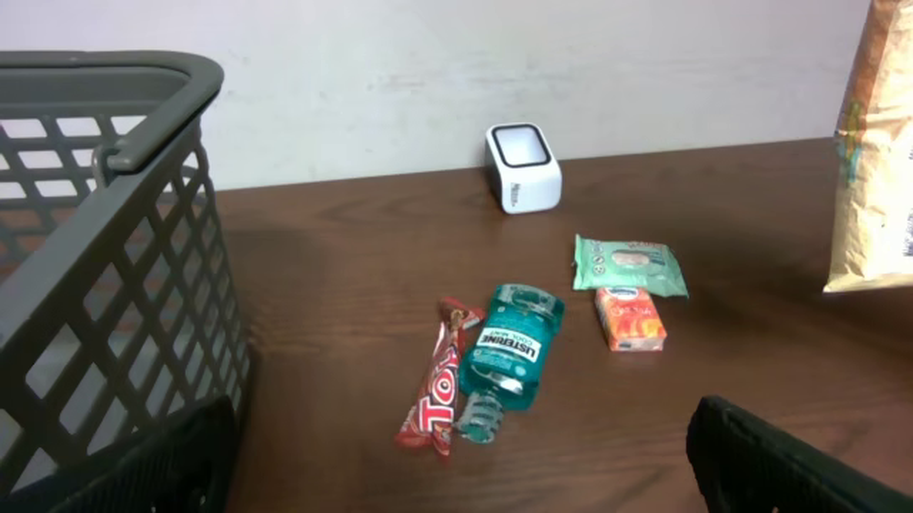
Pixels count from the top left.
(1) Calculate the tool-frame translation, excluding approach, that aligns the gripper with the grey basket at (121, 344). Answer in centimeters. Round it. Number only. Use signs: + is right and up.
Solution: (-16, -6)
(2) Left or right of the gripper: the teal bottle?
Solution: right
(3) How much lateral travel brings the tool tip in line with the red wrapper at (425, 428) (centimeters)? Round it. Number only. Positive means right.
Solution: -3
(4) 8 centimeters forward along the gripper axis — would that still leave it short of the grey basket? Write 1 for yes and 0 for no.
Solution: 1
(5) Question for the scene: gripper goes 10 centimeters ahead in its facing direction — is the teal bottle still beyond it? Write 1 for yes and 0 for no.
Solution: 1
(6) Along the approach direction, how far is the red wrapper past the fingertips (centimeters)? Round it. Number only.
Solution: 21
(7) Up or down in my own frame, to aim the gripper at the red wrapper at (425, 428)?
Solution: down
